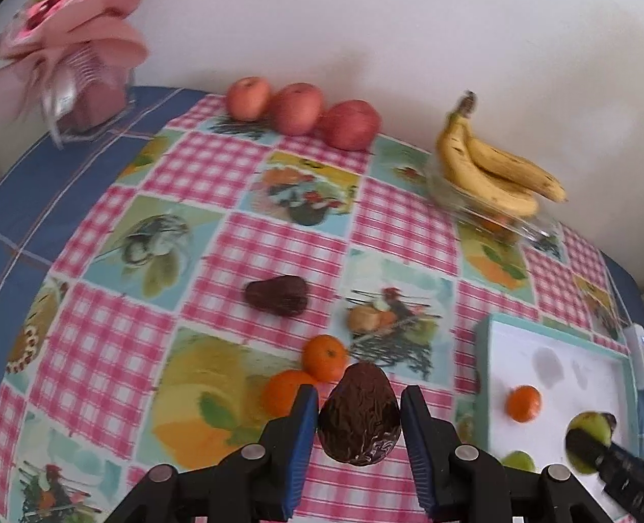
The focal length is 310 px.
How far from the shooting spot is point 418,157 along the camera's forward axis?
45.7 centimetres

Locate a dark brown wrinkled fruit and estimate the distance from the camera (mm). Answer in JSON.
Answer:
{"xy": [361, 420], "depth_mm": 100}

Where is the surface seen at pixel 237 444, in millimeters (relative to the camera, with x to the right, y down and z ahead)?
(-65, 129, 192)

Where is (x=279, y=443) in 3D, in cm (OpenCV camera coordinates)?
(-1.3, 4.9, 7.5)

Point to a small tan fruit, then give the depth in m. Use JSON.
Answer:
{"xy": [362, 317], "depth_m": 0.252}

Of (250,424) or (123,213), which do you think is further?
(123,213)

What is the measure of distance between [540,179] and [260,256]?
0.369 metres

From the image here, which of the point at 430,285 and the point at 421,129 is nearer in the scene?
the point at 430,285

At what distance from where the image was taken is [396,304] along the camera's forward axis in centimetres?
28.9

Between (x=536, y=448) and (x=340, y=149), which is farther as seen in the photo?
(x=340, y=149)

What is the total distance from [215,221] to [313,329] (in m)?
0.148

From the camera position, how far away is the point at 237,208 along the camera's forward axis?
318mm

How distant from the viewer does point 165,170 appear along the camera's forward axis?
33.5 centimetres

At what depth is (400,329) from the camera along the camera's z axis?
27.4cm

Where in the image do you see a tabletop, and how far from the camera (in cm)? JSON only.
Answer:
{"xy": [269, 237], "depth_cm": 30.5}

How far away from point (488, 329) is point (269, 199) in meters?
0.258

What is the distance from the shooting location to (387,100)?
43.4cm

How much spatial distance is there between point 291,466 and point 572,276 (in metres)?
0.527

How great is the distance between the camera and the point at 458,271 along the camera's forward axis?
0.321 meters

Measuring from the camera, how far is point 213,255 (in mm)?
282

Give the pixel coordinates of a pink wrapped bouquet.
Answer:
(70, 63)
